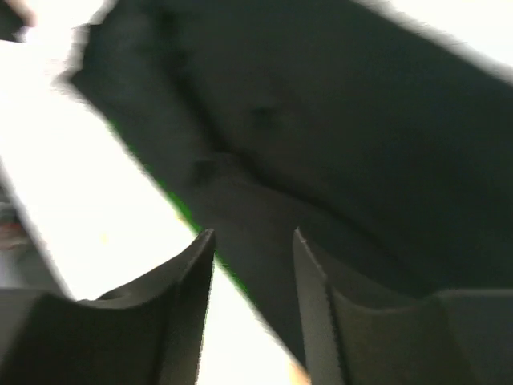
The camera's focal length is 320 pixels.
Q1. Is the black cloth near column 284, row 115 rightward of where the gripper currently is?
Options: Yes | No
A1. Yes

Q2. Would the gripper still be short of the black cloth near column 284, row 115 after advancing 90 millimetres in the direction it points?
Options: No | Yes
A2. Yes

